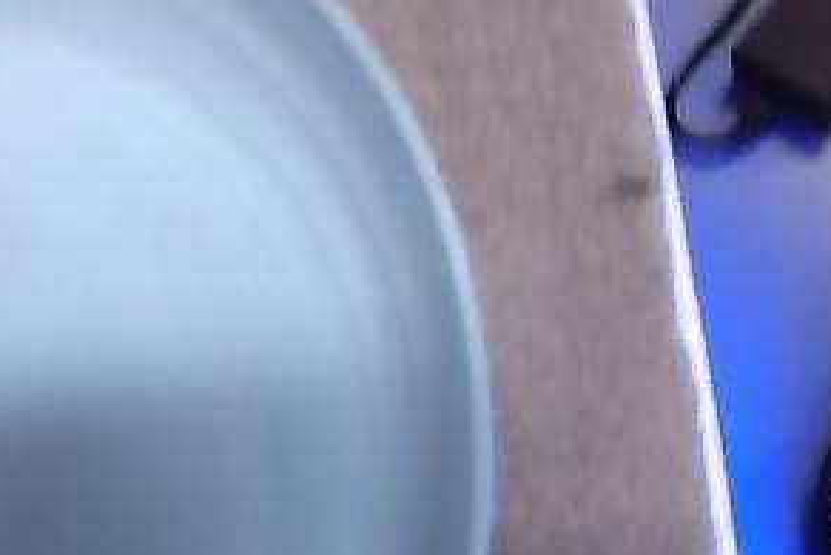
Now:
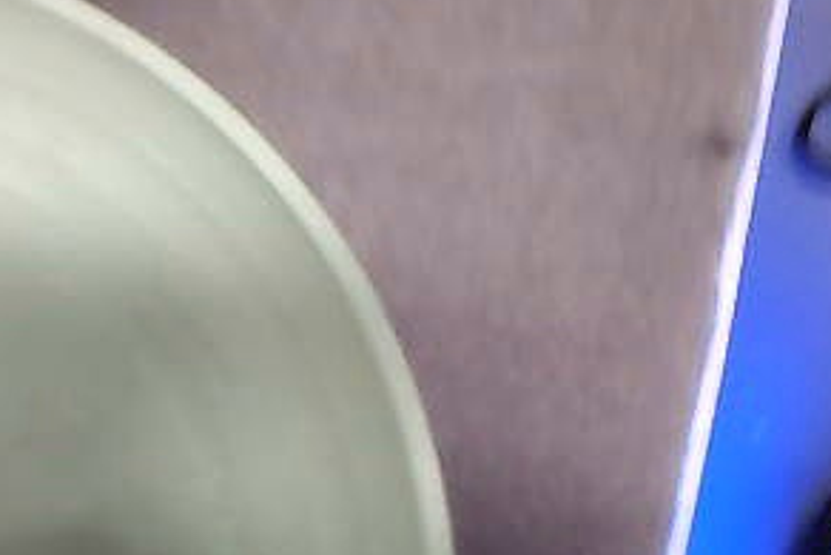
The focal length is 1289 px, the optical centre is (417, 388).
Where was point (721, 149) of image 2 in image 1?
[635, 192]
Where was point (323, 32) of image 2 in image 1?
hidden
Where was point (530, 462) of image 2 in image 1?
out of view
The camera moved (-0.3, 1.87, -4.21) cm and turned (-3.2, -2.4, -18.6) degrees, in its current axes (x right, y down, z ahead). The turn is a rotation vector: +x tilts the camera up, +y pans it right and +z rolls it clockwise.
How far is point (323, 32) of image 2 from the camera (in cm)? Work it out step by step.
In image 1: hidden, so can't triangulate
Depth ≈ 32.9 cm
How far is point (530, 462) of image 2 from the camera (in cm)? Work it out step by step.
In image 1: out of view, so can't triangulate
Depth ≈ 29.0 cm
